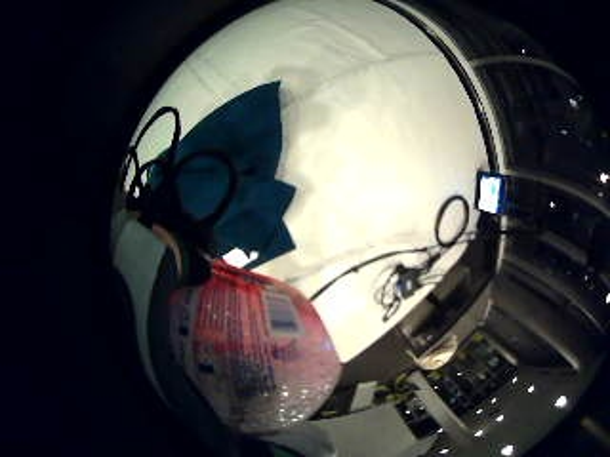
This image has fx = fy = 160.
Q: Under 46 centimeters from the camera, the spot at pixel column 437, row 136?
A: Yes
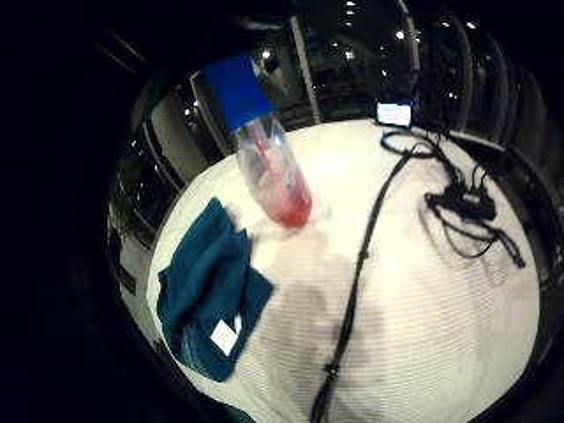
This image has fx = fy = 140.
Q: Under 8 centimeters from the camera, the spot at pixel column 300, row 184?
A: No
